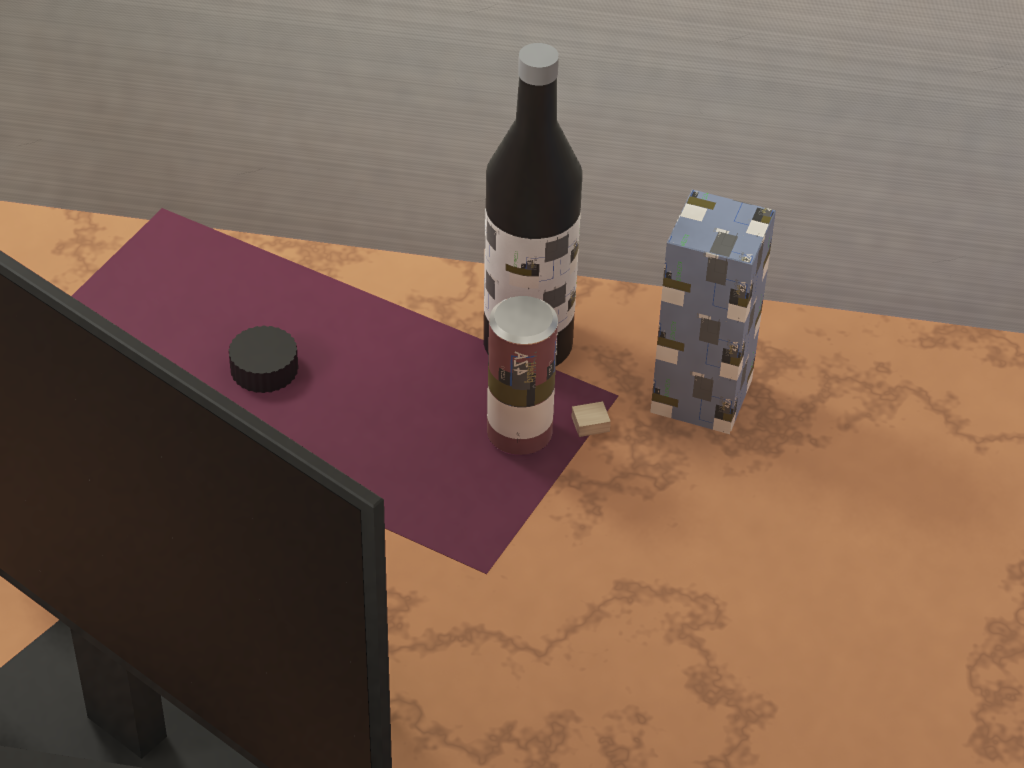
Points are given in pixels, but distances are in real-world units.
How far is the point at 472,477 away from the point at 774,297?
0.668 m

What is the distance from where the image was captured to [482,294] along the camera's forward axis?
1.922m

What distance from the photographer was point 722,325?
1.731m

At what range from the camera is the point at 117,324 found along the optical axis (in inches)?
74.23

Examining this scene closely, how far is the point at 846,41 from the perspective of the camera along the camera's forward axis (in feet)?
6.877

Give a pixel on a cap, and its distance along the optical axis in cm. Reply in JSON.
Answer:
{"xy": [263, 359], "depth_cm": 182.8}

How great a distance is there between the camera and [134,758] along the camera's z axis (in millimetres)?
1568

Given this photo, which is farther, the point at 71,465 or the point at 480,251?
the point at 480,251

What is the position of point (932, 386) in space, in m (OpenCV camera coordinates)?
(0.351, 0.002, 1.856)

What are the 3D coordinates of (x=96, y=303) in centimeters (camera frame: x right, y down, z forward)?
(-35.6, -6.9, 190.3)

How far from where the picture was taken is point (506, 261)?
5.819 feet

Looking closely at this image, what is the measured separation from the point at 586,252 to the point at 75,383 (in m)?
1.124

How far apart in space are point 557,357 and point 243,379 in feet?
0.856

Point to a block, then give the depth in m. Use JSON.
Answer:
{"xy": [591, 419], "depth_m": 1.803}

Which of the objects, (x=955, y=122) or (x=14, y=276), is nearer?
(x=14, y=276)

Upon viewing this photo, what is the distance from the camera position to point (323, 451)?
1.789 metres

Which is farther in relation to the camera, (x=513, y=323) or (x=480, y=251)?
(x=480, y=251)

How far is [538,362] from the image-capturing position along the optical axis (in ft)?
5.620

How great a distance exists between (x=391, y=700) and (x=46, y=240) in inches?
23.16
